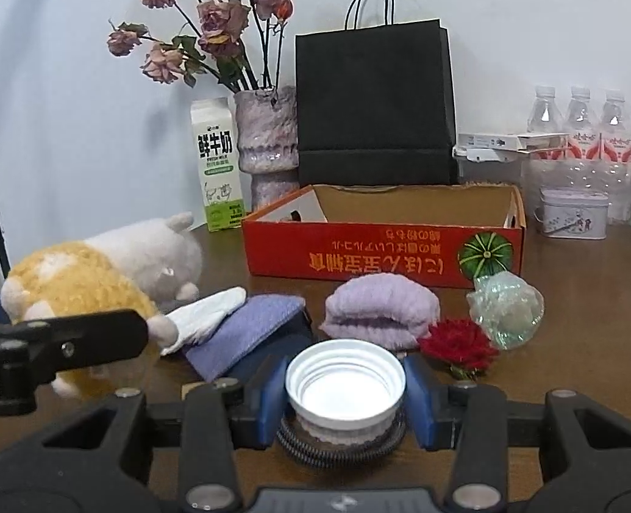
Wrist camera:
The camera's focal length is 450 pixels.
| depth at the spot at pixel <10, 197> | 137 centimeters |
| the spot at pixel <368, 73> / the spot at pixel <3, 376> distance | 68 centimeters |
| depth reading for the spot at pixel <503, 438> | 7 centimeters |
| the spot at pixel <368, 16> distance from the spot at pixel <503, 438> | 82 centimeters |
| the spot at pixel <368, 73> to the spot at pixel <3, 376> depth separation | 58 centimeters |
